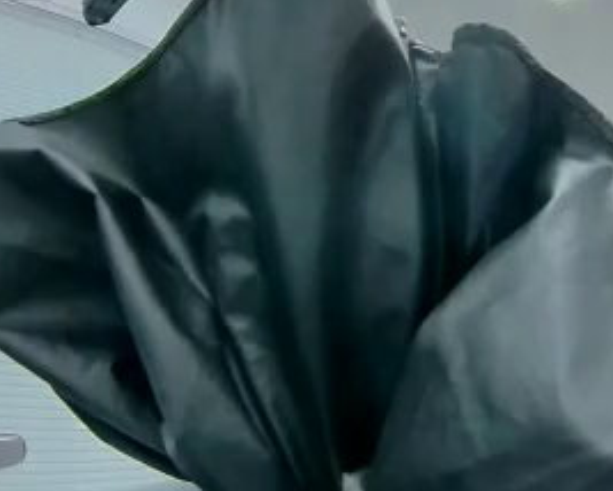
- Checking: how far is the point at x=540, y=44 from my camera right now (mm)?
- Estimated at 1983 mm.
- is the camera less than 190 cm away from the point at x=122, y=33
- yes
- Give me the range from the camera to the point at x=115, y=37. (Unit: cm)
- It's 110.0 cm away.
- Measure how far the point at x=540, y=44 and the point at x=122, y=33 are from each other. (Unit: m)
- I'd say 2.502 m.
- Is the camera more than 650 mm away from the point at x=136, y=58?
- yes
